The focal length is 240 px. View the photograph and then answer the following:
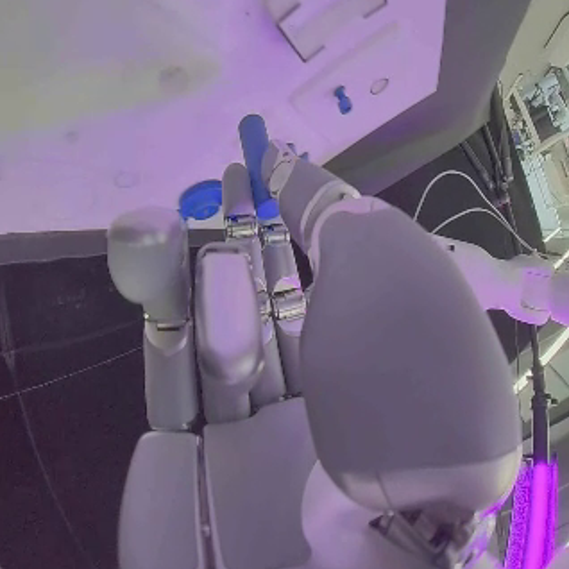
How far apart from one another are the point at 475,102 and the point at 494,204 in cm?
33.7

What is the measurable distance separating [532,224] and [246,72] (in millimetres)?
1565

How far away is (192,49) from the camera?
119 millimetres

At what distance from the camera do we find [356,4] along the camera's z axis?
0.10 metres

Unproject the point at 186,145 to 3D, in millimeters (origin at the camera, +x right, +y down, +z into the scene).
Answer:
(-93, -98, 200)

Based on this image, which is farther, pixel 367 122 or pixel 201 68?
pixel 367 122

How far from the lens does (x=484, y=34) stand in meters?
0.15

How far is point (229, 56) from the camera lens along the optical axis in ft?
0.44

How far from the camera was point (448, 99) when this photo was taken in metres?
0.28

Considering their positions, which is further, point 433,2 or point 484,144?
point 484,144

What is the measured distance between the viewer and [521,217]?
85.8cm

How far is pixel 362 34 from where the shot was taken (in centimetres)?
14.1

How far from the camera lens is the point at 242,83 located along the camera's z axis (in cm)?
16.0

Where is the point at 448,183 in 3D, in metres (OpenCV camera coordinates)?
(0.486, -0.238, 0.586)

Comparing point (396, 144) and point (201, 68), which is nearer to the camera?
point (201, 68)

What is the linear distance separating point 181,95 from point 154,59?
0.116 ft

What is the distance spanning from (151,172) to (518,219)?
1496mm
